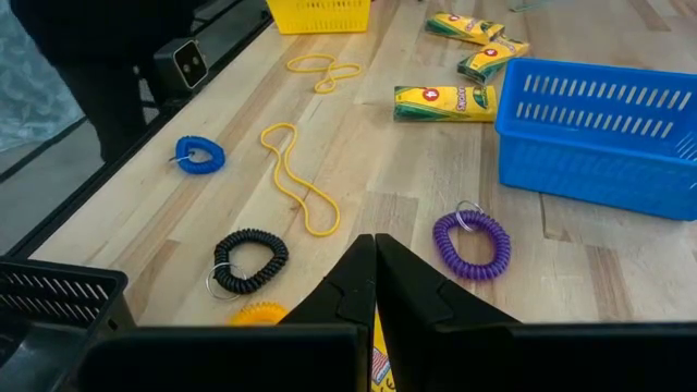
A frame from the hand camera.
Query: how much do i slide the jaws over and up or down so they're lined up on the black bin near (63, 308)
Result: Left by 18.4 cm, then down by 8.6 cm
Query: Estimate how far from the lens the black bin near (63, 308) is.
Result: 21.3 cm
Query: Sideways, where's the yellow Crayola crayon pack near (425, 103) compared to the fingertips?
Result: Right by 6.2 cm
Query: how far is the yellow Crayola crayon pack near (425, 103) off the gripper line vertically in the hand cam
Result: Up by 1.7 cm
